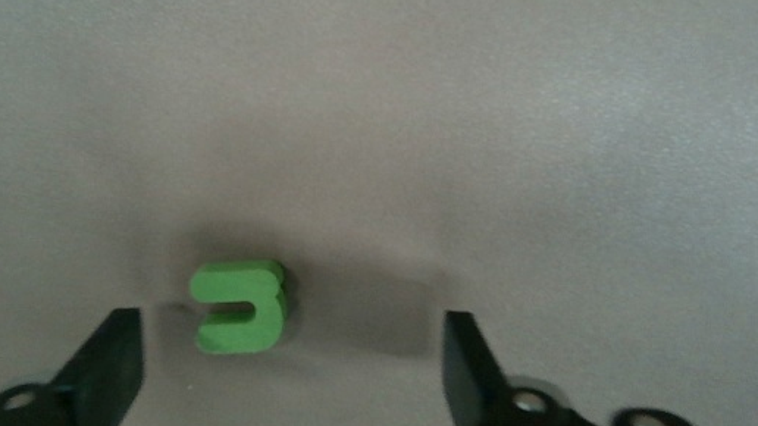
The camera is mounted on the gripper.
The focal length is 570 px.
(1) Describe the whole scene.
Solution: A small green piece shaped like a letter or number lies on a plain greyish surface. Two black gripper fingers reach in from the bottom edge, one on either side of it. Soft shadows fall around the piece, and the right side of the surface looks brighter.
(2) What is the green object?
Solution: It is a small piece with a curved shape like a letter or number.
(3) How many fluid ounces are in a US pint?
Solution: 16 fluid ounces
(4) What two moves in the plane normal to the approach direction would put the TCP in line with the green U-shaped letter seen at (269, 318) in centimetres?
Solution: 0.5 cm left, 1.4 cm up
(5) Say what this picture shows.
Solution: The picture shows a green letter-like or number-like piece on a plain grey surface between two black gripper fingers.
